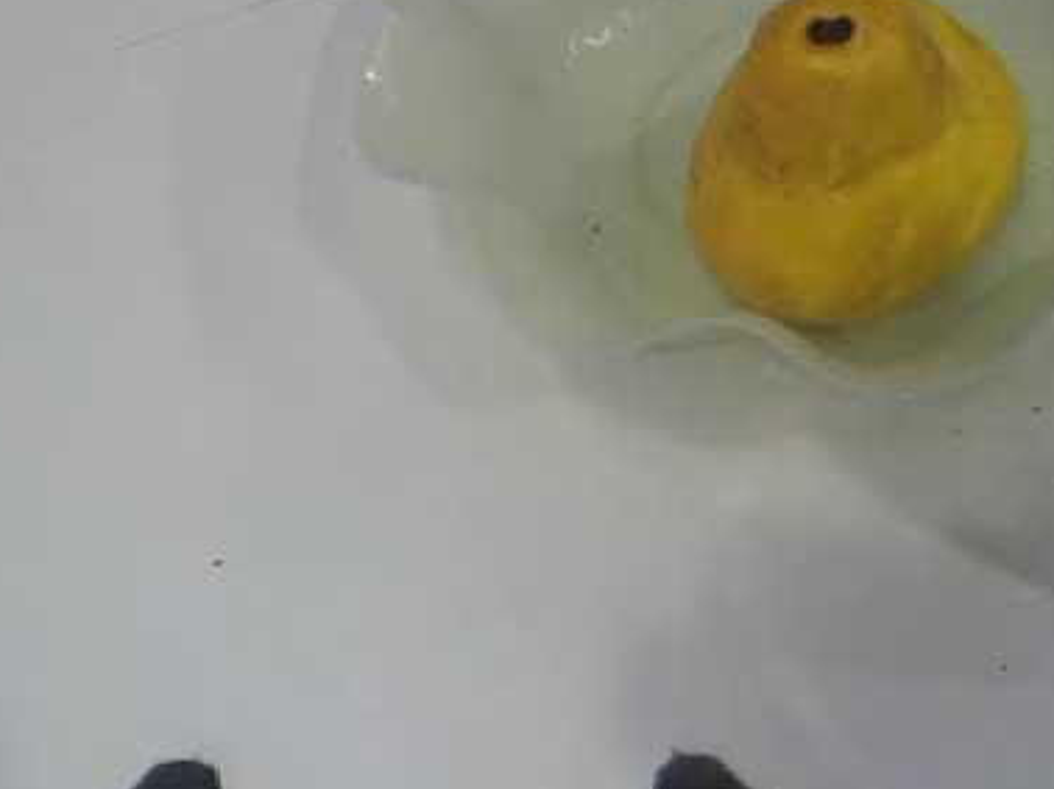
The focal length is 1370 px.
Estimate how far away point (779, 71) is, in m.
0.271
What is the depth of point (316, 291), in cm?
37.5
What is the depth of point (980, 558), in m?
0.300
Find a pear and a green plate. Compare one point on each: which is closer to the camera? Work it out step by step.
Pear: pixel (854, 143), depth ≈ 27.8 cm
Green plate: pixel (514, 68), depth ≈ 36.7 cm
Depths: 27.8 < 36.7
Answer: pear
